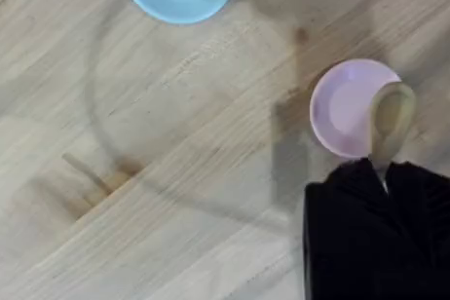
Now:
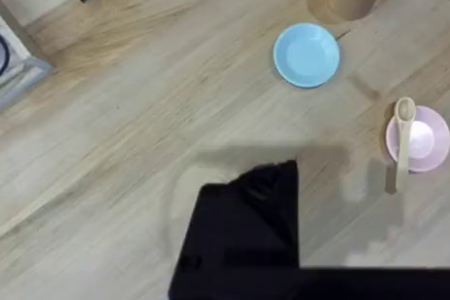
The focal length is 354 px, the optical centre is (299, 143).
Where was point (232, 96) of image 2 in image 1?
[57, 36]
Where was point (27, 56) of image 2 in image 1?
out of view
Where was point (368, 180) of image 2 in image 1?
[282, 164]
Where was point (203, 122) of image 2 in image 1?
[15, 79]
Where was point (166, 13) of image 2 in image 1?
out of view
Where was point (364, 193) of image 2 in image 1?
[276, 180]
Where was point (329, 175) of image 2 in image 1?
[225, 158]
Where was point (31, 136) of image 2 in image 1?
out of view
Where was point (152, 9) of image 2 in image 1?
out of view
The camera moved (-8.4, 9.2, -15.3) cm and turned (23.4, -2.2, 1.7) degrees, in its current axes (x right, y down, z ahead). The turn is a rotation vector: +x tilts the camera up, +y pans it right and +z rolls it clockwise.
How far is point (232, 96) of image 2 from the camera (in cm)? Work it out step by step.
Match in image 1: (57, 36)
Lens distortion: small
Corrected for the turn = (57, 36) rotated by (-23.4, 2.2, -1.7) degrees = (83, 191)
Disparity in x = 83 - 232 = -149 px
Pixels from centre = 83 - 299 = -216 px
Depth = (focal length * move right - pixels from centre * move ahead) / disparity = (354 * (-8.4) - (-216) * (-15.3)) / (-149) = (-2973.6 - 3304.8) / (-149) = -6278.4 / (-149) = 42.1 cm
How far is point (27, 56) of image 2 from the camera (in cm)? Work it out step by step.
Match in image 1: out of view, so can't triangulate
Depth ~ 36.4 cm
